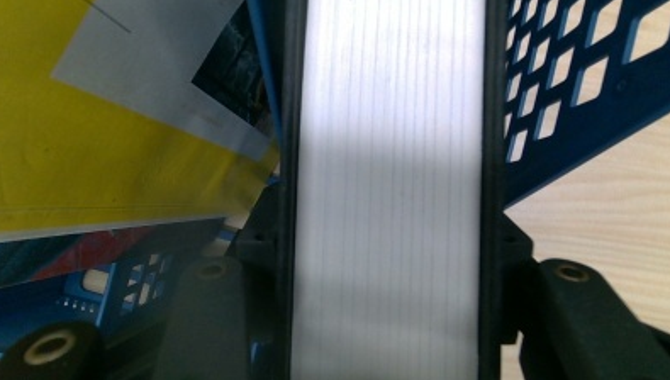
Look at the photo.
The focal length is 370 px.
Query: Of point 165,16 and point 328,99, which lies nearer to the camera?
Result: point 328,99
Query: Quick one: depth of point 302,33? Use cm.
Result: 6.5
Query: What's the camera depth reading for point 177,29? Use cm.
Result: 10.3
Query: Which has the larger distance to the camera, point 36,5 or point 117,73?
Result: point 117,73
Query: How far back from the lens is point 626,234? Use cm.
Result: 27.0
